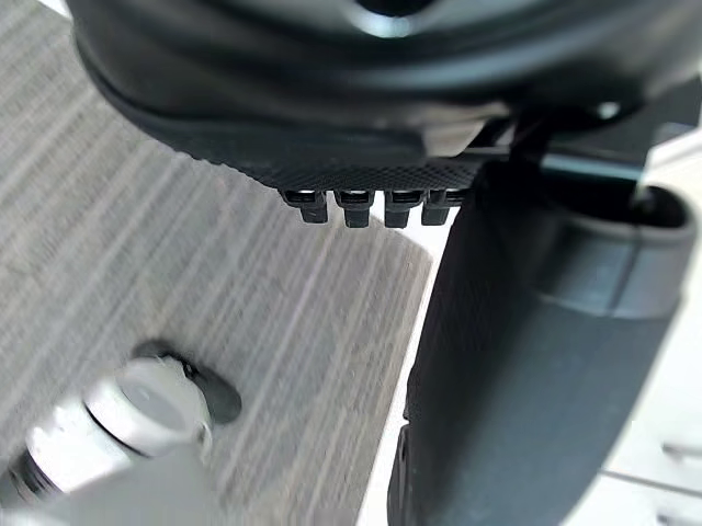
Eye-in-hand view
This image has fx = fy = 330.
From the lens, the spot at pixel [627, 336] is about 4.7 cm away.
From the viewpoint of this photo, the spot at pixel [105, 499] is 19.9 cm away.
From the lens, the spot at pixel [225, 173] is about 64.8 cm away.
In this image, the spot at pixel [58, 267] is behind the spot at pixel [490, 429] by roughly 44.0 cm.
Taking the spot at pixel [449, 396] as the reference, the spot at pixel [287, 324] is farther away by 59.2 cm.
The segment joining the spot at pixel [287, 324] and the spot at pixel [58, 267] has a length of 36.5 cm.
